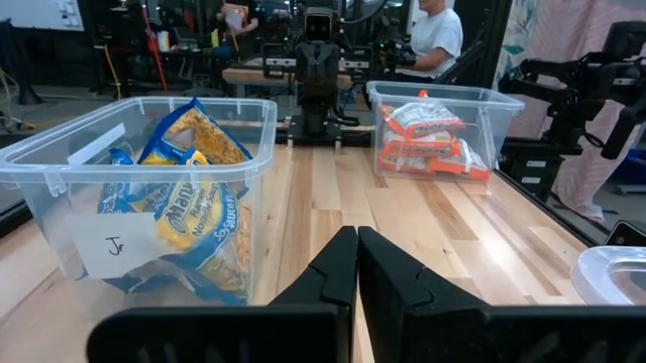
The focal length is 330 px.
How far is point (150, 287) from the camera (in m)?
0.287
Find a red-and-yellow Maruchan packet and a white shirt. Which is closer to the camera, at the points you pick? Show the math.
Red-and-yellow Maruchan packet: at (465, 164), depth ≈ 61.6 cm
White shirt: at (436, 31), depth ≈ 216.9 cm
Comparison: 61.6 < 216.9
Closer: red-and-yellow Maruchan packet
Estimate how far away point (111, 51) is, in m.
4.255
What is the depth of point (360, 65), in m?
0.644
